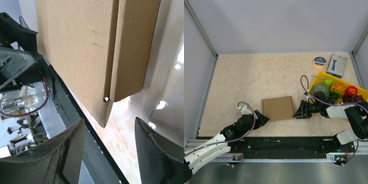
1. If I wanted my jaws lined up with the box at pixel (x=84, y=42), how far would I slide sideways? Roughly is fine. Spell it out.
left by two centimetres
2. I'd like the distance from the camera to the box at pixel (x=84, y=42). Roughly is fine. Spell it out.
thirteen centimetres
